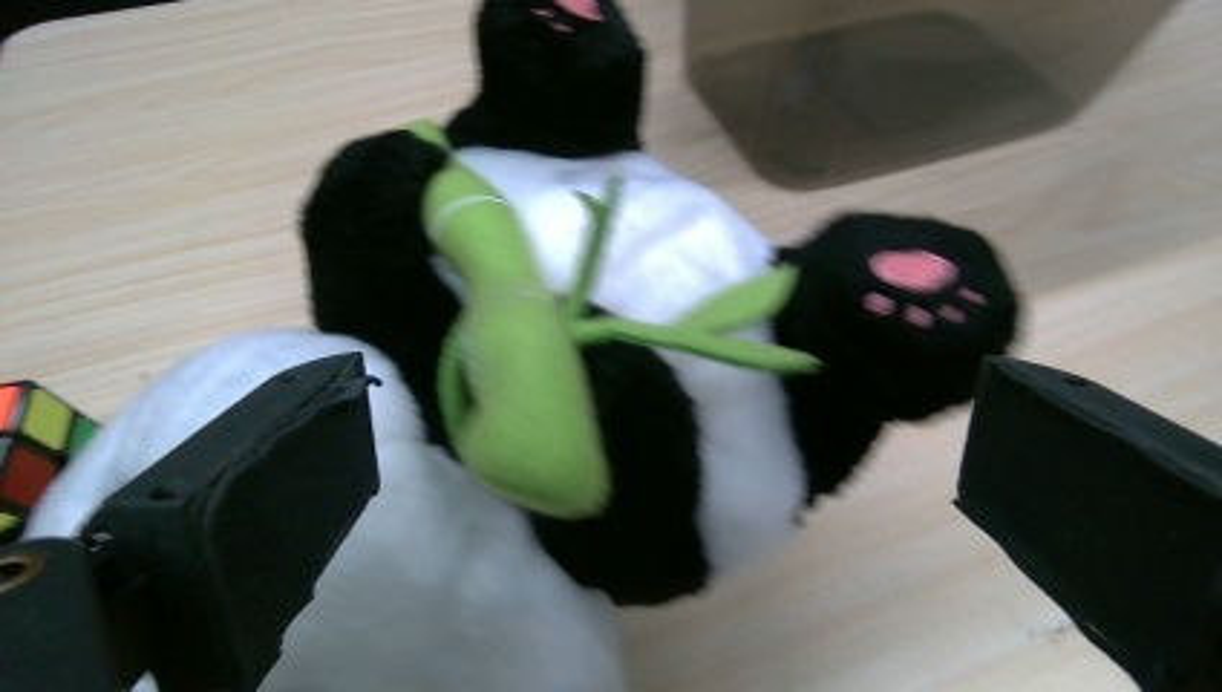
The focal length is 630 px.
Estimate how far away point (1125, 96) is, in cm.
35.0
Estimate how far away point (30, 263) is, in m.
0.28
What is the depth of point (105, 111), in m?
0.34
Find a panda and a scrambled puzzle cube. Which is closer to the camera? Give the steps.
Panda: pixel (883, 307), depth ≈ 11.9 cm
Scrambled puzzle cube: pixel (47, 431), depth ≈ 18.2 cm
Compare the depths: 11.9 < 18.2
Answer: panda
